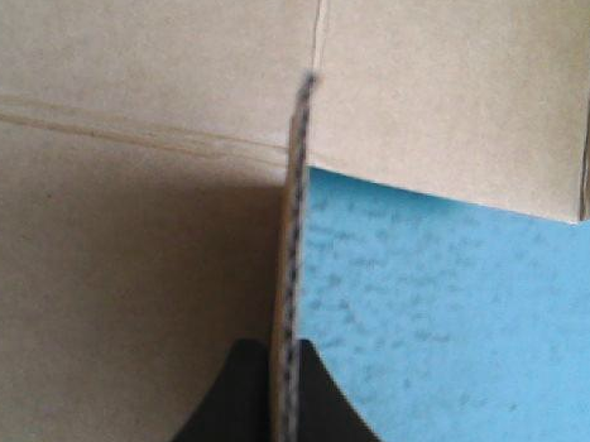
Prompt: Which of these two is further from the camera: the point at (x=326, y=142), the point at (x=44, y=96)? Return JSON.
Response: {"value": "point at (x=326, y=142)"}

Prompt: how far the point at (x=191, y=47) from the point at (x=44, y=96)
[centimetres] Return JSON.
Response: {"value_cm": 4.4}

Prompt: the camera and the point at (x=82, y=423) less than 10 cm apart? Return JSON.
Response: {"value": false}

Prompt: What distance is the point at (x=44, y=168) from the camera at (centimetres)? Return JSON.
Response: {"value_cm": 16.8}

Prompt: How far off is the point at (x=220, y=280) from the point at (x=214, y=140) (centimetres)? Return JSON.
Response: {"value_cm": 4.3}

